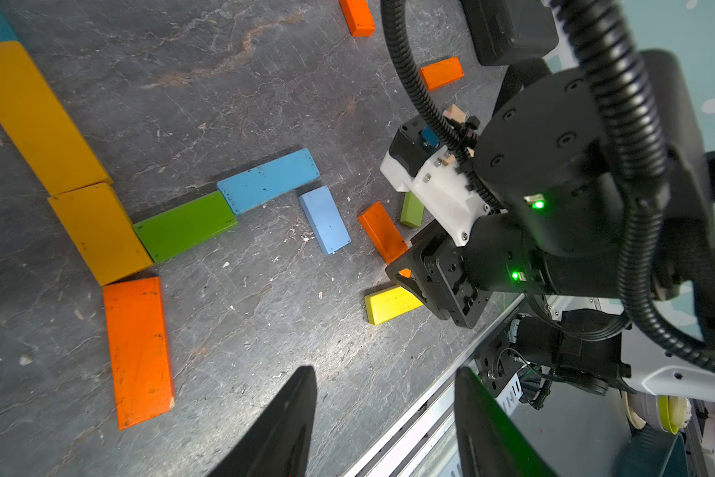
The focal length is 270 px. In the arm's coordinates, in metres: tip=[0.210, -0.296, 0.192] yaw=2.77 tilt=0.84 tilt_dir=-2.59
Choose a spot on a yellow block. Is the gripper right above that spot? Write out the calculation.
Yellow block: pixel (89, 211)
Spot straight below the gripper: (275, 320)
Gap right in the image: about -0.123 m
Gap up in the image: about 0.076 m
Image right, in the arm's axes = (cos(yaw), sin(yaw)) = (cos(2.77), sin(2.77)) = (-0.932, 0.363)
Image up, in the arm's axes = (-sin(yaw), cos(yaw)) = (-0.363, -0.932)
Move = gap right * image right + gap up * image up = -0.123 * (-0.932, 0.363) + 0.076 * (-0.363, -0.932) = (0.087, -0.115) m
Target = tip + move = (0.210, -0.296) + (0.087, -0.115) = (0.297, -0.411) m
Distance to move = sqrt(0.087^2 + (-0.115)^2) = 0.144 m
Lined up (within 0.02 m)? 0.144 >= 0.02, so no
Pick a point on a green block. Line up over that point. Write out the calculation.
Green block: pixel (185, 225)
Spot straight below the gripper: (275, 320)
Gap right in the image: about -0.072 m
Gap up in the image: about 0.073 m
Image right, in the arm's axes = (cos(yaw), sin(yaw)) = (cos(2.77), sin(2.77)) = (-0.932, 0.363)
Image up, in the arm's axes = (-sin(yaw), cos(yaw)) = (-0.363, -0.932)
Move = gap right * image right + gap up * image up = -0.072 * (-0.932, 0.363) + 0.073 * (-0.363, -0.932) = (0.041, -0.094) m
Target = tip + move = (0.210, -0.296) + (0.041, -0.094) = (0.251, -0.390) m
Distance to move = sqrt(0.041^2 + (-0.094)^2) = 0.103 m
Lined up already (within 0.02 m)? 0.103 >= 0.02, so no
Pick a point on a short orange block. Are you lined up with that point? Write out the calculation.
Short orange block: pixel (375, 221)
Spot straight below the gripper: (275, 320)
Gap right in the image: about 0.098 m
Gap up in the image: about 0.094 m
Image right, in the arm's axes = (cos(yaw), sin(yaw)) = (cos(2.77), sin(2.77)) = (-0.932, 0.363)
Image up, in the arm's axes = (-sin(yaw), cos(yaw)) = (-0.363, -0.932)
Move = gap right * image right + gap up * image up = 0.098 * (-0.932, 0.363) + 0.094 * (-0.363, -0.932) = (-0.125, -0.052) m
Target = tip + move = (0.210, -0.296) + (-0.125, -0.052) = (0.085, -0.348) m
Distance to move = sqrt((-0.125)^2 + (-0.052)^2) = 0.135 m
Lined up (within 0.02 m)? 0.135 >= 0.02, so no
